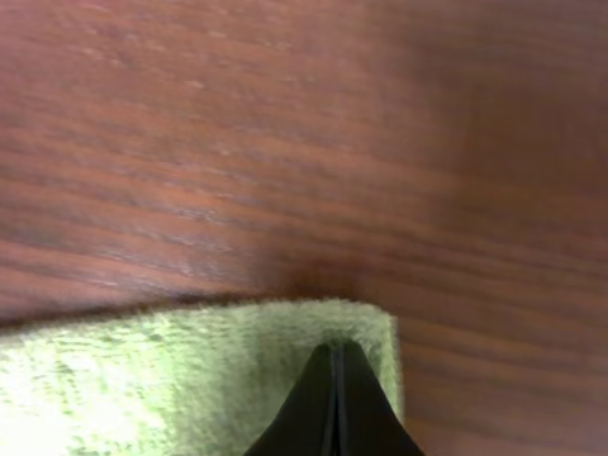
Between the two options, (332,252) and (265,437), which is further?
(332,252)

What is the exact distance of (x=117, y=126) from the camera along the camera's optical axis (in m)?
0.107

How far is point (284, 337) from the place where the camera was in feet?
0.333

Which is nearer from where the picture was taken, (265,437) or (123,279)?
(265,437)

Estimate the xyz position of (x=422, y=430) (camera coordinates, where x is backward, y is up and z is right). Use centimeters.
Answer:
(-10.1, -5.1, 3.0)

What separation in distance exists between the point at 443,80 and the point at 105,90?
0.089 metres

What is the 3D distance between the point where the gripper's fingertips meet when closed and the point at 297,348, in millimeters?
12

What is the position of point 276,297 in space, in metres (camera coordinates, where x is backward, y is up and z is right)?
(-0.104, -0.017, -0.007)

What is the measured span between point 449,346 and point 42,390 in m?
0.098

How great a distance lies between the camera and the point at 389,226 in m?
0.106

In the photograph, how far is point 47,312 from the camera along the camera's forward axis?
4.04 inches

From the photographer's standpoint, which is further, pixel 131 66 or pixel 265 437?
pixel 131 66

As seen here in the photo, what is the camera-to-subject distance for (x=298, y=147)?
0.107 meters

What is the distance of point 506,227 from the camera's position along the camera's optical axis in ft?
0.347

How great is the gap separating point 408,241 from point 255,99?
5.4cm

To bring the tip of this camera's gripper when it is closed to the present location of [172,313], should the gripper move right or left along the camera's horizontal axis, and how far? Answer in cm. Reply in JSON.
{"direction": "left", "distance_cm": 3.9}

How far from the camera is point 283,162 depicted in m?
0.107

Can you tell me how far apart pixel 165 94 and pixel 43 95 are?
0.098 feet

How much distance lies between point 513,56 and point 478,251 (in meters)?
0.056

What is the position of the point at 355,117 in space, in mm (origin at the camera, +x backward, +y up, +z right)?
(-108, 29, 14)

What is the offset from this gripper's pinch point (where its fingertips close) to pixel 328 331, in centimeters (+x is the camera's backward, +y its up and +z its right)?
(-0.7, 0.9, -0.1)

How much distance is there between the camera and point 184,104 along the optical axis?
0.354ft

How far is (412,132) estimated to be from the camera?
10.8cm
